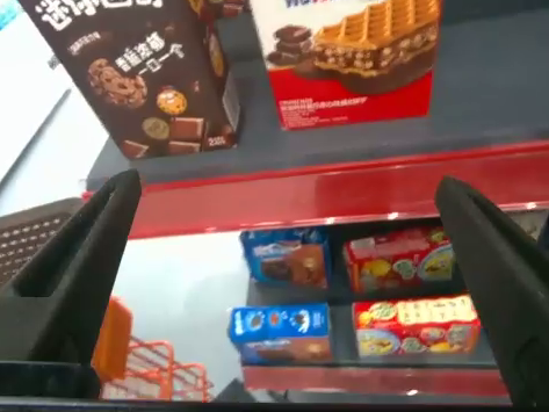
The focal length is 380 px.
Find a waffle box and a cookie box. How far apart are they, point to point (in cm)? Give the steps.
Waffle box: pixel (348, 44), depth ~ 18.5 cm
Cookie box: pixel (416, 325), depth ~ 40.7 cm
Offset across the image ~ 24.3 cm
Depth offset = 40.7 - 18.5 = 22.2 cm
Straight-line distance = sqrt(offset across the image**2 + depth offset**2) = sqrt(24.3**2 + 22.2**2) = 32.9 cm
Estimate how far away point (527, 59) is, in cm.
22.7
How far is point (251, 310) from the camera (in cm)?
45.9
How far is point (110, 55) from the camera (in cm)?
19.9
